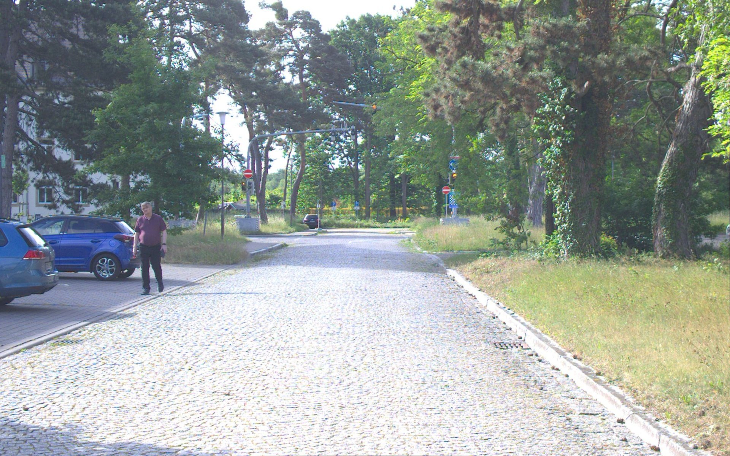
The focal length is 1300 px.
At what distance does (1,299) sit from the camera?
2015 centimetres

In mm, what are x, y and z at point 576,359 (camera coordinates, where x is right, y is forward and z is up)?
(2235, 13596, -1408)

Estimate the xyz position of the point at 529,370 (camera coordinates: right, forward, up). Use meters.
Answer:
(1.72, 13.43, -1.51)

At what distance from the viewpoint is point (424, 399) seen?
10.9 m

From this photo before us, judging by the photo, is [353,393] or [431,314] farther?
[431,314]

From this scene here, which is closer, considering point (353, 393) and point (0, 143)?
point (353, 393)

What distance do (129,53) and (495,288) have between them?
30.3m

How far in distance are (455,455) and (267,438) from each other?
135 centimetres

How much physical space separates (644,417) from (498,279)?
57.7 feet

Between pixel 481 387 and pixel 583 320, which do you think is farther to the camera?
pixel 583 320

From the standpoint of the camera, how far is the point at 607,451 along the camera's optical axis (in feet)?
28.9

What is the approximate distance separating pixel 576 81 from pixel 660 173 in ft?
27.4

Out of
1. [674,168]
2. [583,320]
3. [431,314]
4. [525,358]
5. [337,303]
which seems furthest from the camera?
[674,168]

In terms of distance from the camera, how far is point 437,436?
914 cm

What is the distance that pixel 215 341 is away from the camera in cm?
1573

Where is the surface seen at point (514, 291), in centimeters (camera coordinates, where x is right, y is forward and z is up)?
(264, 2259, -118)

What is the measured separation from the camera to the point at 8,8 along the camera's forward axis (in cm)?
4943

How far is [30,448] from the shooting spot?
8.49m

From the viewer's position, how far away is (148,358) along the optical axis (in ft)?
46.5

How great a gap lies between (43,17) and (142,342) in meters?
33.5

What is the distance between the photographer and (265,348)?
14.6 meters

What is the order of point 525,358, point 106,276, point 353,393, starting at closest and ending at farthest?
point 353,393, point 525,358, point 106,276

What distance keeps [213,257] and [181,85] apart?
571cm
